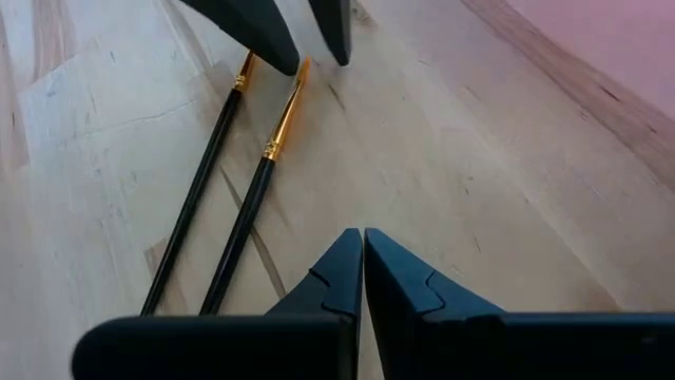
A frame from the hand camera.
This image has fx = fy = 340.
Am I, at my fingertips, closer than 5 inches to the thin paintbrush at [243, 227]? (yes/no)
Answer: Yes
